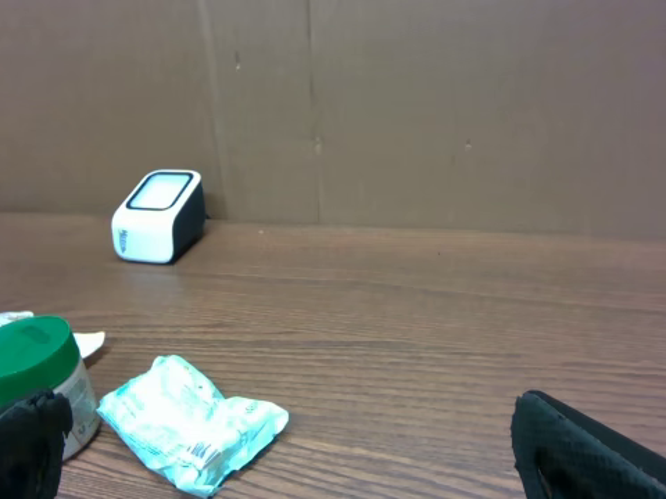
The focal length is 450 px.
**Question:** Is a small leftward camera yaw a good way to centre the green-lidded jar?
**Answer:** yes

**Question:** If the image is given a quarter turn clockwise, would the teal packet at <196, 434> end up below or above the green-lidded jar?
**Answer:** below

